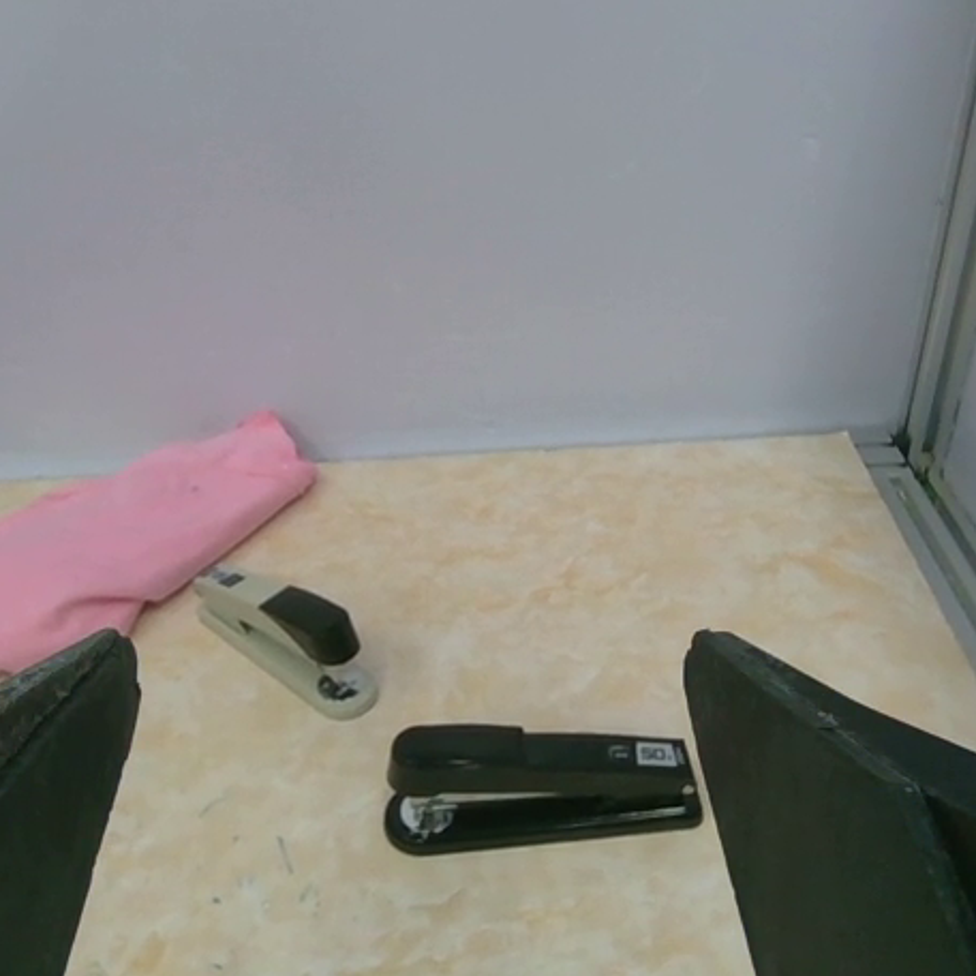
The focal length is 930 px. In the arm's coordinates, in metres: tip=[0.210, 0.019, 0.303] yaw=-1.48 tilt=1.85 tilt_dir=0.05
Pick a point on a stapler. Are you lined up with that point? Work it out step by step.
Stapler: pixel (499, 786)
Going straight down, the gripper lands: below the image
Gap right in the image ≈ 0.006 m
Gap up in the image ≈ 0.183 m
Image right, in the arm's axes = (cos(yaw), sin(yaw)) = (cos(-1.48), sin(-1.48)) = (0.091, -0.996)
Image up, in the arm's axes = (-sin(yaw), cos(yaw)) = (0.996, 0.091)
Move = gap right × image right + gap up × image up = 0.006 × (0.091, -0.996) + 0.183 × (0.996, 0.091) = (0.183, 0.011) m
Target = tip + move = (0.210, 0.019) + (0.183, 0.011) = (0.393, 0.030) m
Length of the move = √(0.183² + 0.011²) = 0.183 m
Lined up (within 0.02 m)? 0.183 ≥ 0.02, so no
